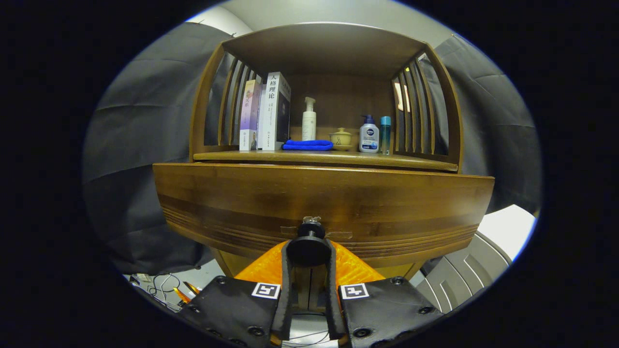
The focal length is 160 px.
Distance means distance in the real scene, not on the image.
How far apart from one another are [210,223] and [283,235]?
0.346 feet

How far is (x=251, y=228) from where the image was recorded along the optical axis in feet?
0.539

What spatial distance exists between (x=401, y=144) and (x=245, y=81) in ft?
1.922

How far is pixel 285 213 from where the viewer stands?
0.509ft

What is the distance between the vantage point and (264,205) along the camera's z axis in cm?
15.5

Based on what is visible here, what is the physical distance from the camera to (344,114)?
0.529 metres

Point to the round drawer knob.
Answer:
[309, 244]

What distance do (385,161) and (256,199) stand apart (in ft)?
0.634

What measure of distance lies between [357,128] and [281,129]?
0.907ft

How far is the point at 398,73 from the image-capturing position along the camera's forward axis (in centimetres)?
38.7

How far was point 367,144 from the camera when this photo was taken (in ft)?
1.498

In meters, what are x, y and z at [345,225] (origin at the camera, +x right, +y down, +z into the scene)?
(0.032, 0.053, 0.153)

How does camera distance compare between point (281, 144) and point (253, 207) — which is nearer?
point (253, 207)

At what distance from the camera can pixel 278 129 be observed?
402 millimetres

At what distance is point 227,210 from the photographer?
162 mm

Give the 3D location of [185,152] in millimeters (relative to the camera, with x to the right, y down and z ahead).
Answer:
(-675, -172, 621)

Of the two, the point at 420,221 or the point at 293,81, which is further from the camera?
the point at 293,81

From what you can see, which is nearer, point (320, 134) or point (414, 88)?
point (414, 88)
